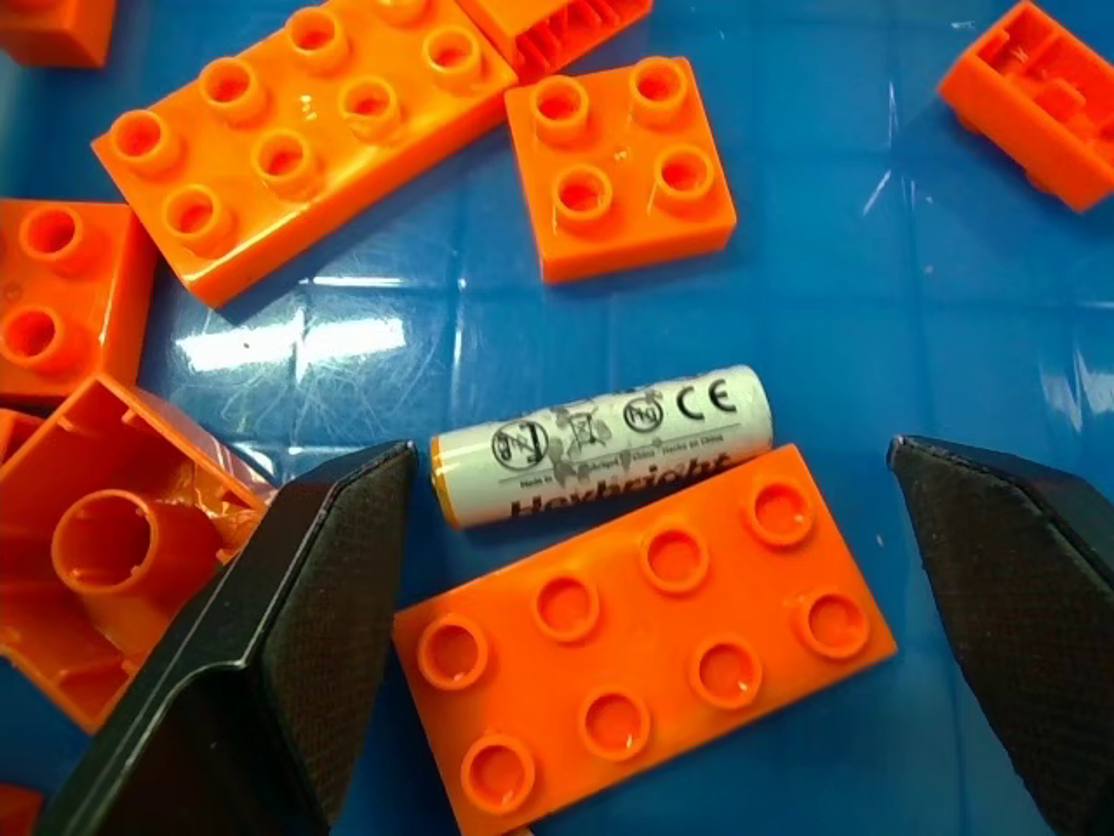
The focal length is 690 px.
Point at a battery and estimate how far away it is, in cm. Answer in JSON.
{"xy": [674, 431], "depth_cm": 9.6}
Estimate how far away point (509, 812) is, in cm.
8.3
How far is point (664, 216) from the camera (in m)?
0.107
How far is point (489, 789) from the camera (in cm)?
8.5
